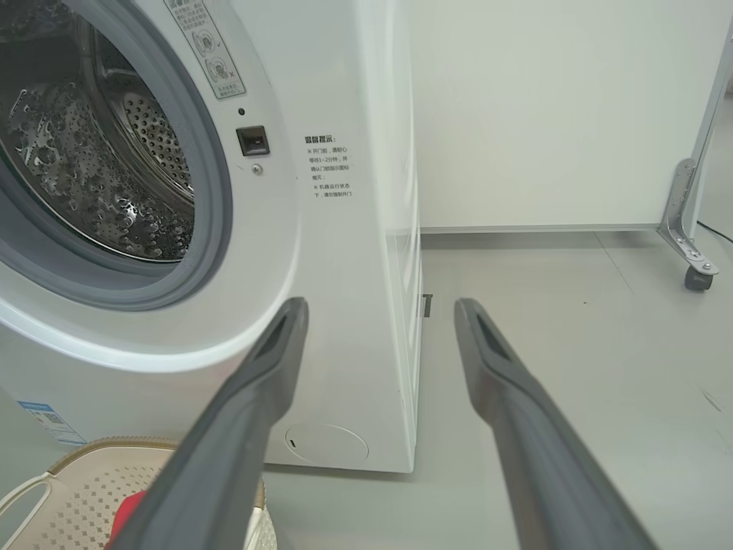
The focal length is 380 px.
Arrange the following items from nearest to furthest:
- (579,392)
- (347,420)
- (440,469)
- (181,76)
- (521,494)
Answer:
(521,494)
(181,76)
(347,420)
(440,469)
(579,392)

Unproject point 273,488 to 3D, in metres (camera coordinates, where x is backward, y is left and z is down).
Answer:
(-0.483, 0.121, 0.277)

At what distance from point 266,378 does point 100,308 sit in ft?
1.32

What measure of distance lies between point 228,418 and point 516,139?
0.80 m

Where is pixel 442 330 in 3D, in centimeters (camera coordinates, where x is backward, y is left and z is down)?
(-70.3, -14.0, 10.4)

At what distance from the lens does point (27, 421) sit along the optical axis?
63.4 centimetres

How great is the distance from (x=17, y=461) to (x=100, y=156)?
0.50 meters

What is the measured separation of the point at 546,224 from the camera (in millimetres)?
849

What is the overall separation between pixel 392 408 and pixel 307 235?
0.21m

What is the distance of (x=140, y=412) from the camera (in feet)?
1.49

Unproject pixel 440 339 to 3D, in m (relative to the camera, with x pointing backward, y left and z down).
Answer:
(-0.683, -0.131, 0.117)

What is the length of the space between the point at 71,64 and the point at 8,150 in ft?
0.71

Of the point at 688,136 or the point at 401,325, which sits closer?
the point at 401,325

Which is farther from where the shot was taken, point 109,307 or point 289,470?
point 289,470

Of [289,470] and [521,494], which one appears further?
[289,470]

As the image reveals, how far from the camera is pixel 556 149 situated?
2.418 feet

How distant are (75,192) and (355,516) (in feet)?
1.81

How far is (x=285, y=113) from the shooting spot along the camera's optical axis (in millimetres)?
232

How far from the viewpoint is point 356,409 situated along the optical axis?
39.5 cm

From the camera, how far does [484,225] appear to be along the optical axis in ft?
2.85

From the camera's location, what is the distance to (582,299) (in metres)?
0.74

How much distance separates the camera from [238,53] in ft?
0.75

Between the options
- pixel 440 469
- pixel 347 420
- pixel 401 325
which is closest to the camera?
pixel 401 325
